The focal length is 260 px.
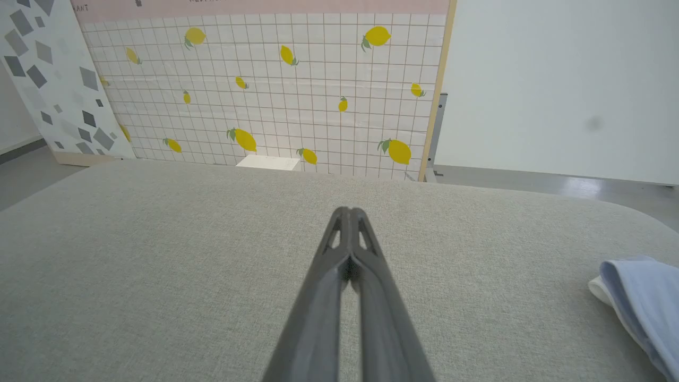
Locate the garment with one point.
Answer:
(645, 302)

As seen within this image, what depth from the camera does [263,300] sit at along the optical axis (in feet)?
0.803

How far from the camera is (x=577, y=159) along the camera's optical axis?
0.978 meters

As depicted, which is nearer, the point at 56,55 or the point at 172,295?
the point at 172,295

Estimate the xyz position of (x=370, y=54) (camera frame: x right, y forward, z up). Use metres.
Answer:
(0.094, 0.781, 0.408)

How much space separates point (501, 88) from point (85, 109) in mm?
1677

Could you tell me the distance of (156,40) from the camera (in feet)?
2.866

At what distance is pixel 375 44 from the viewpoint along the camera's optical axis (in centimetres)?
76.4

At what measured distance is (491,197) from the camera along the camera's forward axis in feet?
1.325

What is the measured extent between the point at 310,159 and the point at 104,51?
0.856 metres

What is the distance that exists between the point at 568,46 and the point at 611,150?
0.440 m

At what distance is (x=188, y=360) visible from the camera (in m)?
0.203

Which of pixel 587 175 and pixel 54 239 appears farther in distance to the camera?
pixel 587 175

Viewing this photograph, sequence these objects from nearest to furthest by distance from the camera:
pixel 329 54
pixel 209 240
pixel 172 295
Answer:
pixel 172 295 → pixel 209 240 → pixel 329 54

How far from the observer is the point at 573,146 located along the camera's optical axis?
0.959m

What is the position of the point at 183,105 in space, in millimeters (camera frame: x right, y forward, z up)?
(-594, 995, 327)

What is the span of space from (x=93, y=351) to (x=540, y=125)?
4.110ft

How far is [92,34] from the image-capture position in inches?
35.48
